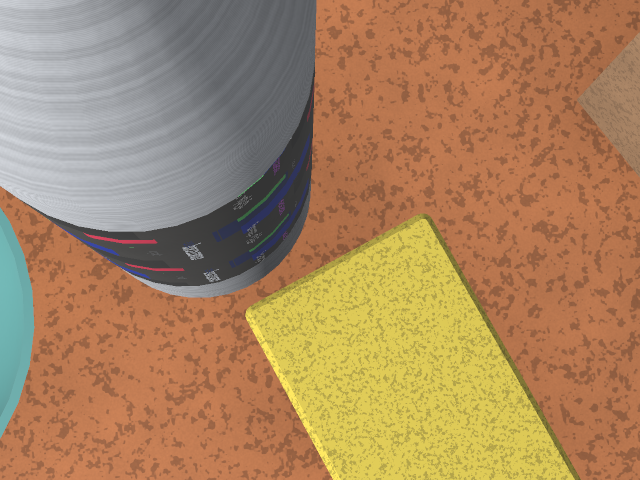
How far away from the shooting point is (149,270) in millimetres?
287

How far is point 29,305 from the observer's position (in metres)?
0.329

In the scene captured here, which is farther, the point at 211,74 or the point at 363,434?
the point at 363,434

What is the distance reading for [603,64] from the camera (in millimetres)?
378

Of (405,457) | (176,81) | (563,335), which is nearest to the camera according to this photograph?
(176,81)

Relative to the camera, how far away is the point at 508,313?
1.198ft

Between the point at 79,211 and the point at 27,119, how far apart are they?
0.034m

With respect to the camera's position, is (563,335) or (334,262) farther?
(563,335)

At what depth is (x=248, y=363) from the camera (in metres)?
0.362

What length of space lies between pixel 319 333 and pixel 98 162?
0.163 metres

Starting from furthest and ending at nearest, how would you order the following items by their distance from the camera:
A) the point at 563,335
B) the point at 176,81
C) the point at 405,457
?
the point at 563,335, the point at 405,457, the point at 176,81

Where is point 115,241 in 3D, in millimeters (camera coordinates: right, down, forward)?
(-44, 0, 231)

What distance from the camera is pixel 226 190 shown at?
0.206 meters

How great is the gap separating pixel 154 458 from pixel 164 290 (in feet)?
0.184

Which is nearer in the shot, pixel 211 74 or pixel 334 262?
pixel 211 74

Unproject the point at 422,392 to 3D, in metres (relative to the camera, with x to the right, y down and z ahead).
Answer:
(0.031, 0.046, 0.323)

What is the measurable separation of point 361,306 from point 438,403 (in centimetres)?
3.7

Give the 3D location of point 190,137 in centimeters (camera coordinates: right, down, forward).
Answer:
(-2.1, -1.6, 17.3)

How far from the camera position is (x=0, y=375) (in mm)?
344

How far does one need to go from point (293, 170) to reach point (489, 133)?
0.459 feet

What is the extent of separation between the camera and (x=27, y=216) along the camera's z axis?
368 millimetres

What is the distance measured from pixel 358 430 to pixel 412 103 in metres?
0.119

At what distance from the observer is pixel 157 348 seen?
36.2 cm
